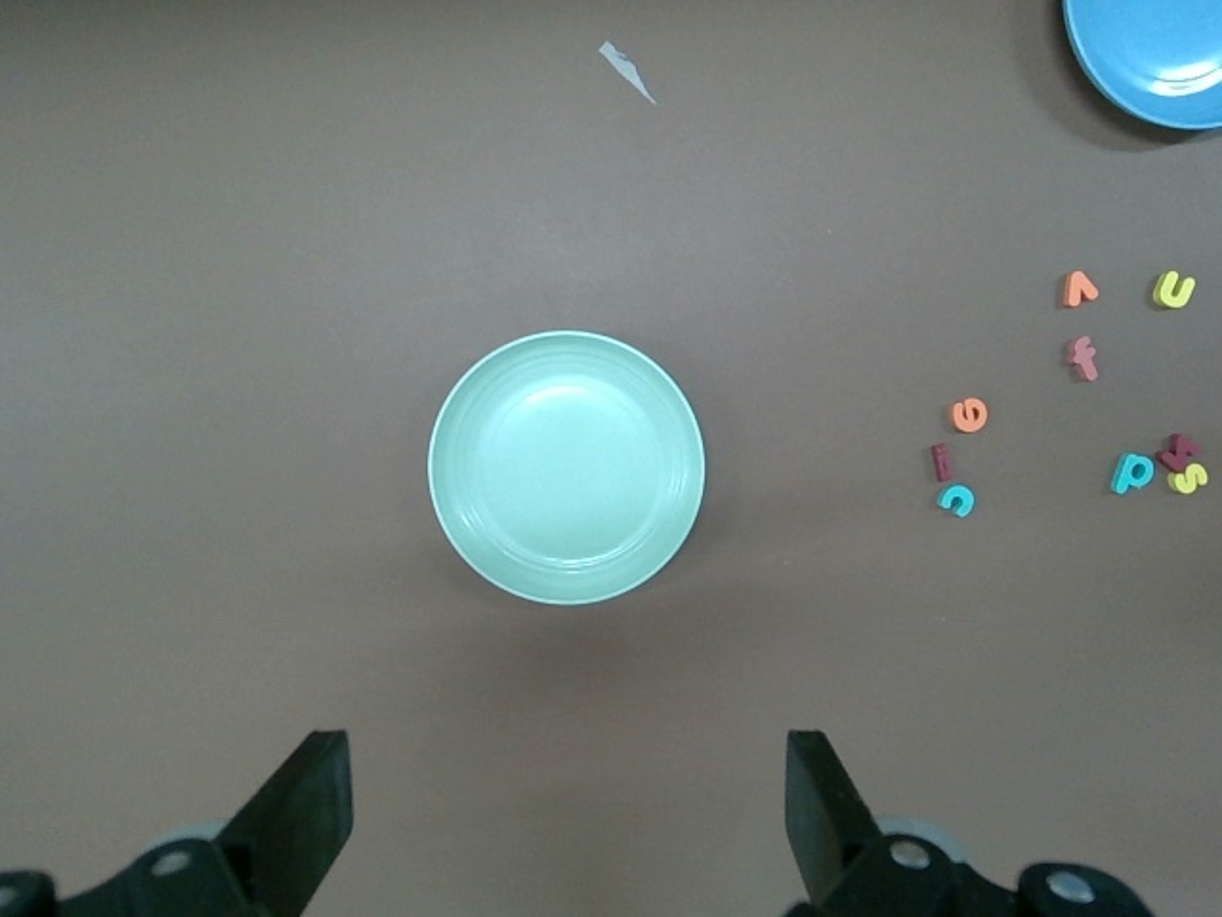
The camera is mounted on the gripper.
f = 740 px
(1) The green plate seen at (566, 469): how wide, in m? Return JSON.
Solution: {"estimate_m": 0.199}
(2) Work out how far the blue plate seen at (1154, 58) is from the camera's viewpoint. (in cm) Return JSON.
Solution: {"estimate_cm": 52.5}
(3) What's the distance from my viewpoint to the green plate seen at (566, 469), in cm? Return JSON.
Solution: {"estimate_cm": 55.2}
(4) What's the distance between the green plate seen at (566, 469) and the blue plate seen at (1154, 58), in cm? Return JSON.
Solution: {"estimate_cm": 51.4}
